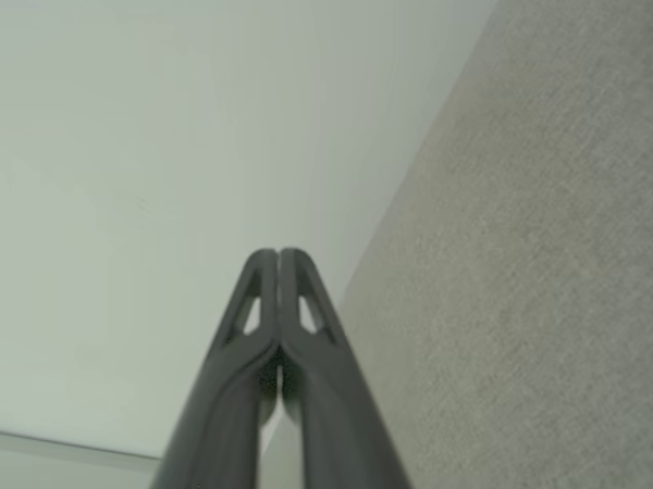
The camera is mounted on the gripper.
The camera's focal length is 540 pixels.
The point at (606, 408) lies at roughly 7.8 inches from the camera.
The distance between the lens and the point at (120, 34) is 22.7 inches.
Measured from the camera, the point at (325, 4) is 22.3 inches away.
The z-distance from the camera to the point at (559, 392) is 8.7 inches.
